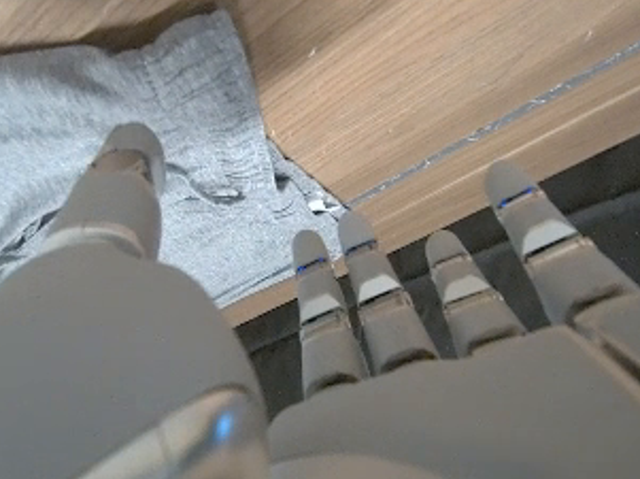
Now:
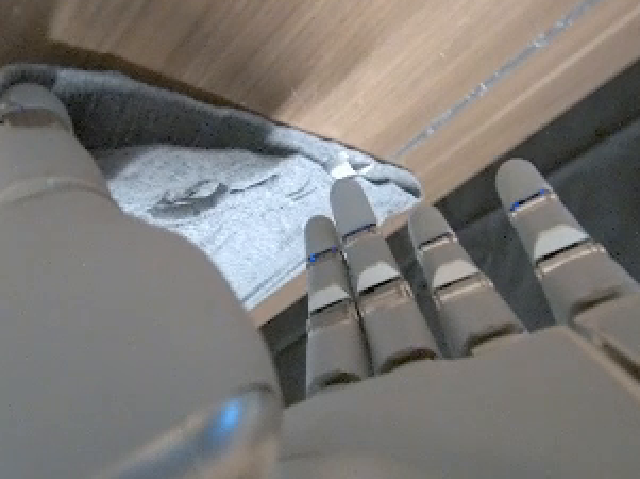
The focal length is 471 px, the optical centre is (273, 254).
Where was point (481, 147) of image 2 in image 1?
[429, 212]
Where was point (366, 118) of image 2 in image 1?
[328, 165]
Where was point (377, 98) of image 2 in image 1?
[338, 152]
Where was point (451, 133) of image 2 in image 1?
[402, 193]
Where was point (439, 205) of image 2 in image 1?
[394, 256]
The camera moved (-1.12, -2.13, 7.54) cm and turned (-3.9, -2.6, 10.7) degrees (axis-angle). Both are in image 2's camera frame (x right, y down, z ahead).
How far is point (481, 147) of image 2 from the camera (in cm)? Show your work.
In image 1: (429, 212)
Lens distortion: small, but non-square pixels can throw off triangulation
Depth ≈ 48.2 cm
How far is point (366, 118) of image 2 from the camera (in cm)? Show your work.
In image 1: (328, 165)
Lens distortion: small, but non-square pixels can throw off triangulation
Depth ≈ 28.3 cm
